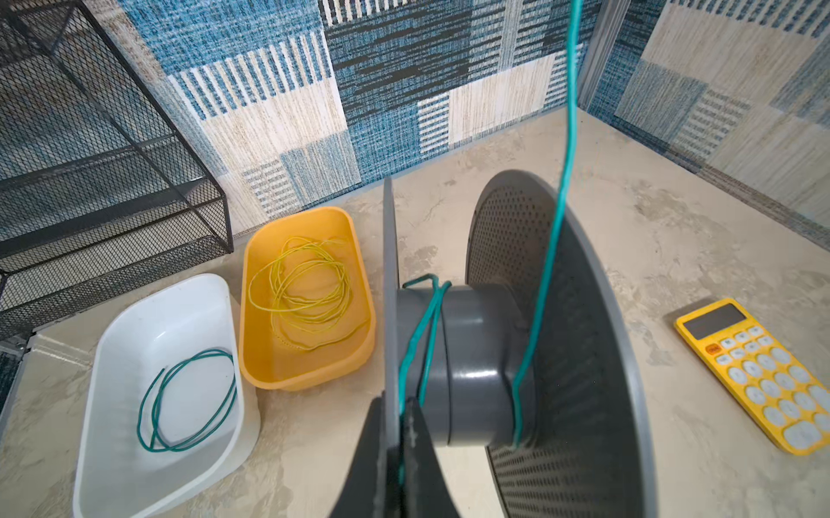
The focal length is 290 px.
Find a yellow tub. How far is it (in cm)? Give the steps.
Position in the image: (275, 365)
Endpoints: (240, 315), (368, 284)
Apparent span = sqrt((368 - 240)^2 + (315 - 284)^2) = 132 px
True span ≈ 17.3 cm
Distance from the camera = focal length * true span / apparent span = 290 * 17.3 / 132 = 38.0 cm
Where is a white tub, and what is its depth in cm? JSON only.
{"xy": [131, 481], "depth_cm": 31.6}
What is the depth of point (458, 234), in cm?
49.1
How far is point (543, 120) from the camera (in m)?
0.650
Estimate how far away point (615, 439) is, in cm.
8.0
